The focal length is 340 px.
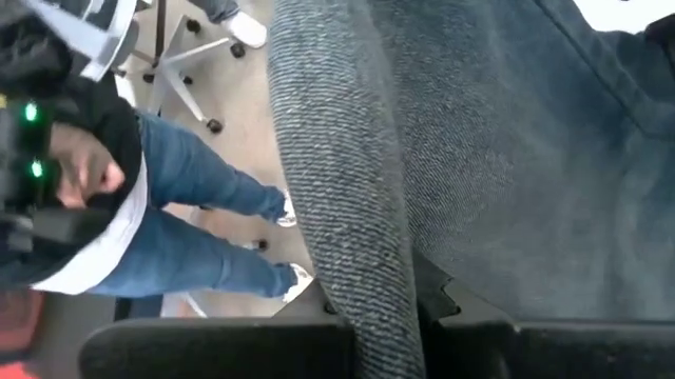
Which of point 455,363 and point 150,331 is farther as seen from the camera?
point 455,363

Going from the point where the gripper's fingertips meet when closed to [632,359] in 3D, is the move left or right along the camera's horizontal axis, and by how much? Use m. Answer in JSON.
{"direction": "right", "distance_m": 0.020}

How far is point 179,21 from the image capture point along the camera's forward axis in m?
1.868

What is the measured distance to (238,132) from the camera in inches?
61.99

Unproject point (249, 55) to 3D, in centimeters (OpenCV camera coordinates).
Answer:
(-43.9, -66.3, 162.6)

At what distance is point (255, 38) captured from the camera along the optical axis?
5.205 ft

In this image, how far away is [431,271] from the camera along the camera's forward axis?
0.079 metres

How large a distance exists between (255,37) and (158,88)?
70.6 centimetres

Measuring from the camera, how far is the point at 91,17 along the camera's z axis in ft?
3.731

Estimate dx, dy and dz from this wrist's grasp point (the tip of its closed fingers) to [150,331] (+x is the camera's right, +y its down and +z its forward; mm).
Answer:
(-30, -5, -75)

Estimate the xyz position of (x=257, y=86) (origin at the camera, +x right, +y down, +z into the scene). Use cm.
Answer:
(-38.4, -49.2, 156.7)

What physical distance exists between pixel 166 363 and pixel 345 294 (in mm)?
36

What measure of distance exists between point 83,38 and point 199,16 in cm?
80.5

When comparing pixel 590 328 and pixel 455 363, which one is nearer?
pixel 590 328

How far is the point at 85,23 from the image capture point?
3.737ft

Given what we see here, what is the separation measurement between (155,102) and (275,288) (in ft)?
4.563

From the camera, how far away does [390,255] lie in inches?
2.69

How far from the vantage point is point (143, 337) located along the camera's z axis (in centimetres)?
3.4

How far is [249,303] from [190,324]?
1.466 meters

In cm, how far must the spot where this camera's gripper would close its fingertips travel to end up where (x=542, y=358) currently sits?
7.2

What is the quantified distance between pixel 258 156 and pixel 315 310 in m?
1.487

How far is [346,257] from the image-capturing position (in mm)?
67

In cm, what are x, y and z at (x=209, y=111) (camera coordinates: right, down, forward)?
(-65.7, -41.1, 169.3)
